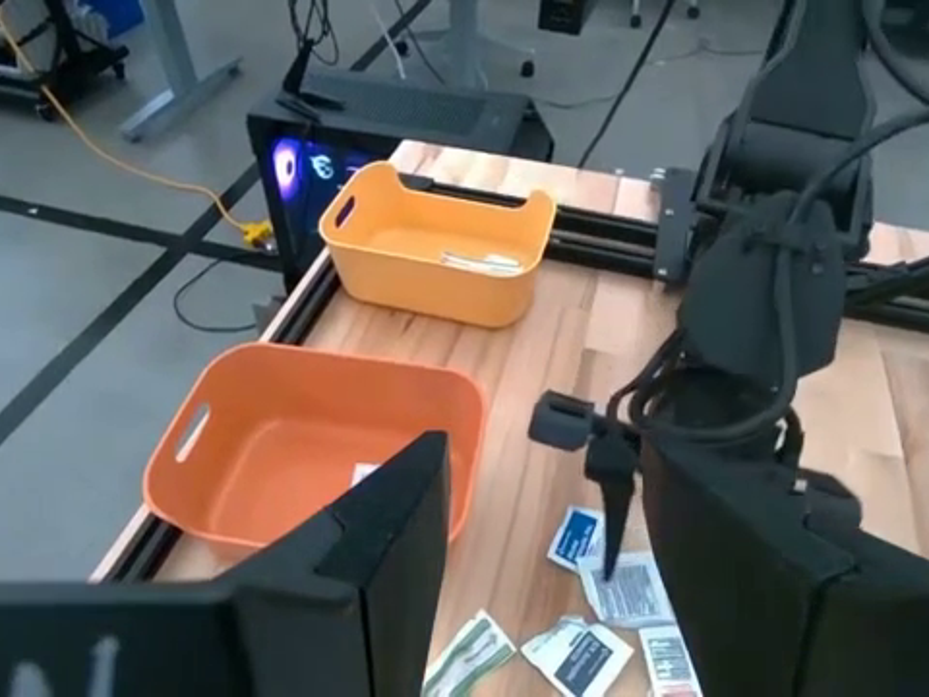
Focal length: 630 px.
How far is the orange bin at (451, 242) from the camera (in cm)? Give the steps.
Actual size ≈ 21.3 cm
Opposite edges: (319, 223), (538, 263)
Apparent size = sqrt((538 - 319)^2 + (263 - 223)^2) = 223 px
Distance from the camera = focal length * actual size / apparent size = 630 * 21.3 / 223 = 60.2 cm
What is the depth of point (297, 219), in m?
1.36
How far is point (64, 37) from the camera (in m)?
2.40
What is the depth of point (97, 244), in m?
1.95
